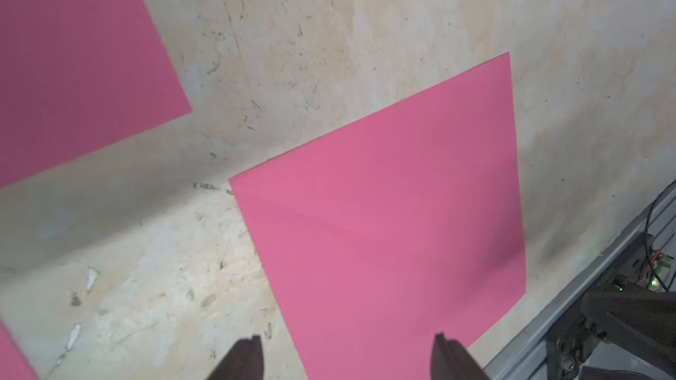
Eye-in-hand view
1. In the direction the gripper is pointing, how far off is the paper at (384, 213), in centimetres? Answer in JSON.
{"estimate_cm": 9.2}
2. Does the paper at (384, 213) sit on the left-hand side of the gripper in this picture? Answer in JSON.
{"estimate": false}
